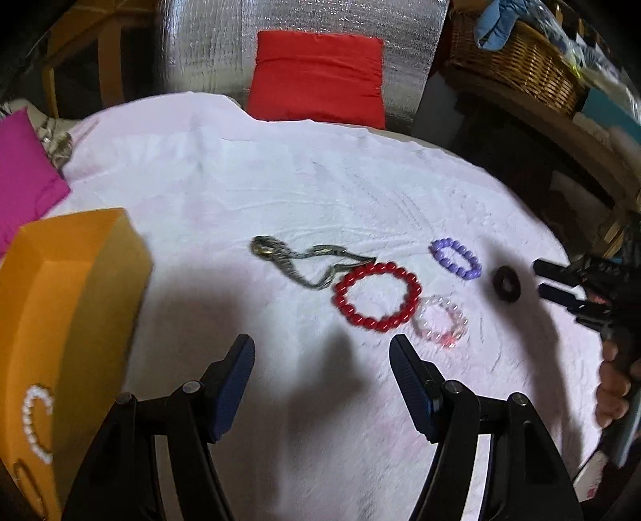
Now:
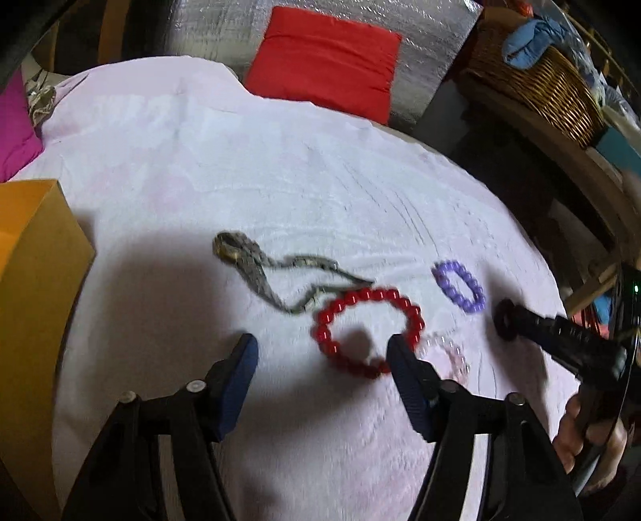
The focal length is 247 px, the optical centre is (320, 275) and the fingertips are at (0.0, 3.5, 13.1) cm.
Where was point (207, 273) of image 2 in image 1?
[248, 268]
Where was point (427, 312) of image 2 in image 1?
[425, 279]
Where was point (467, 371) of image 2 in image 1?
[466, 324]
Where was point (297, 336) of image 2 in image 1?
[321, 305]
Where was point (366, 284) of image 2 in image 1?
[370, 261]
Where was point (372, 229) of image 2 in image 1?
[374, 222]
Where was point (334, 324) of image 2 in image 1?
[349, 293]
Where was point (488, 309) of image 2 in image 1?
[486, 276]
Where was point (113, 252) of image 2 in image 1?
[169, 263]
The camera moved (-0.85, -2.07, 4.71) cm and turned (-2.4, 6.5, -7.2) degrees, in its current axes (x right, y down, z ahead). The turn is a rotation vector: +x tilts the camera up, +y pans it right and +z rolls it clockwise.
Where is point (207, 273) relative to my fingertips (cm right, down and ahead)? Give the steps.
Same point in image 1: (248, 268)
Lens distortion: small
Corrected for the turn = (248, 268) rotated by (2.4, -6.5, 7.2) degrees = (218, 246)
Parallax in y = 246 − 273 = -27 px
Pixels from centre = 246 − 275 = -29 px
Depth = (focal length × move down − pixels from centre × move ahead) ÷ parallax = (247 × (-2.07) − (-29) × 4.71) ÷ (-27) = (-511.29 − (-136.59)) ÷ (-27) = -374.7 ÷ (-27) = 13.9 cm
Right of the camera ≈ -6.9 cm
Down from the camera ≈ -0.1 cm
Offset = (right, down, depth) − fingertips = (-6.9, -0.1, 13.9) − (0.0, 3.5, 13.1) = (-6.9, -3.6, 0.8) cm
Would the fingertips close on that exact spot? no
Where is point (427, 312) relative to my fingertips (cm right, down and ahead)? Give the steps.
Same point in image 1: (425, 279)
Lens distortion: small
Corrected for the turn = (425, 279) rotated by (2.4, -6.5, 7.2) degrees = (393, 280)
Parallax in x = 393 − 427 = -34 px
Pixels from centre = 393 − 320 = 73 px
Depth = (focal length × move right − pixels from centre × move ahead) ÷ parallax = (247 × (-0.85) − 73 × 4.71) ÷ (-34) = (-209.95 − 343.83) ÷ (-34) = -553.78 ÷ (-34) = 16.3 cm
Right of the camera ≈ 7.7 cm
Down from the camera ≈ 2.7 cm
Offset = (right, down, depth) − fingertips = (7.7, 2.7, 16.3) − (0.0, 3.5, 13.1) = (7.7, -0.8, 3.2) cm
Would the fingertips close on that exact spot? no
